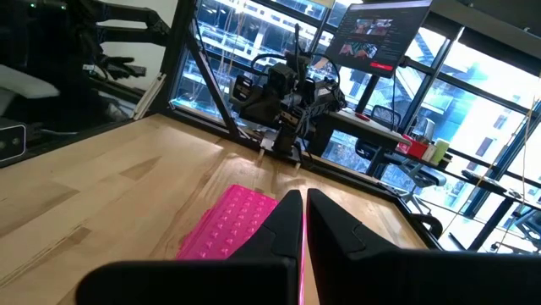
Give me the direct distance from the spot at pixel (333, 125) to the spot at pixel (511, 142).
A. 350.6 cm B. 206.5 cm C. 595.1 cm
A.
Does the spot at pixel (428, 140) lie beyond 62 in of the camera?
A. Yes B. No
A.
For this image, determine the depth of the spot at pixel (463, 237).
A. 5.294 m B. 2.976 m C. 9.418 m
B.
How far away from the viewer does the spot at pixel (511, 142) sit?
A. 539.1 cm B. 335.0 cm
B.
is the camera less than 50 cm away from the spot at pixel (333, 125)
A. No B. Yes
A.
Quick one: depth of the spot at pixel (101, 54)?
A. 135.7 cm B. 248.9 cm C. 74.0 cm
C.
